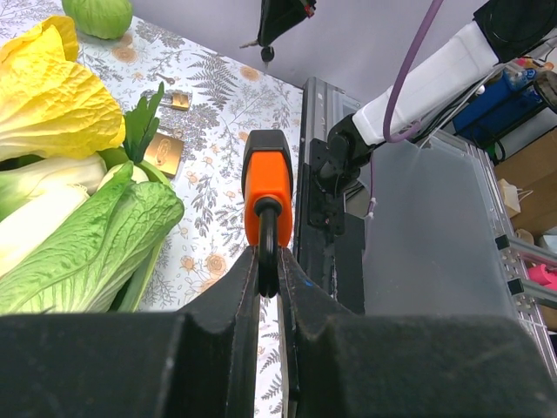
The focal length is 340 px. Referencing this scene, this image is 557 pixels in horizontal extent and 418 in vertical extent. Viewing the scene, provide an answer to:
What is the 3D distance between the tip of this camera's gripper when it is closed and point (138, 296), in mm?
230

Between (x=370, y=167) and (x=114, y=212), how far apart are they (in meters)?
0.545

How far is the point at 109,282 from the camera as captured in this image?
28.2 centimetres

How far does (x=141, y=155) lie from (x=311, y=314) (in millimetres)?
372

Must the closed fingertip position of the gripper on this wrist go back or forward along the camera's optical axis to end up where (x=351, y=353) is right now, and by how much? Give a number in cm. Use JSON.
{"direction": "back", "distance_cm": 11.4}

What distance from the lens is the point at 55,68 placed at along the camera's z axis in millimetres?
289

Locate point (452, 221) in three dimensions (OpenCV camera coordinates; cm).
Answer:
(39.7, 2.1, 74.5)

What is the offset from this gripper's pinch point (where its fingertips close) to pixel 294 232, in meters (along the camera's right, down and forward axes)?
(0.038, 0.015, 0.403)

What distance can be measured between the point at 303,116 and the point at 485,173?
553 mm

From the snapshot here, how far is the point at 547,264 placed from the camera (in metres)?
0.792

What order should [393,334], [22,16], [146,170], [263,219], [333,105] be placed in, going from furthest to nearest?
[333,105], [22,16], [146,170], [263,219], [393,334]

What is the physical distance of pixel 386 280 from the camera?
1.925 feet

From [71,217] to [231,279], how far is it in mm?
256

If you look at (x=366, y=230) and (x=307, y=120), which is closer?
(x=366, y=230)

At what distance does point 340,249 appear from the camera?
572 millimetres

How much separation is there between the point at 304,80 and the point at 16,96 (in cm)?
61.2

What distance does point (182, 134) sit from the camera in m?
0.553

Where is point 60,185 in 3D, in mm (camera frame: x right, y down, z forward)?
(-217, -27, 348)

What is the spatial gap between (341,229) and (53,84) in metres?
0.451

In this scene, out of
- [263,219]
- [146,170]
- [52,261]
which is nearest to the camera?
[263,219]

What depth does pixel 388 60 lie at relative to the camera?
72.8cm

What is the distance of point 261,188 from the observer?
0.131m

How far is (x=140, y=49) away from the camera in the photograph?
23.78 inches

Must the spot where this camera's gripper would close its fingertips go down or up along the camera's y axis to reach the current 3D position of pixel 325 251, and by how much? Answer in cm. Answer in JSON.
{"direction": "down", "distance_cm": 4.6}

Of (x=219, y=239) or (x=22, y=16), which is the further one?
(x=22, y=16)

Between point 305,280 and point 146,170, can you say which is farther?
point 146,170

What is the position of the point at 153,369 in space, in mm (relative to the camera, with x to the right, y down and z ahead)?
(-11, 14, 31)
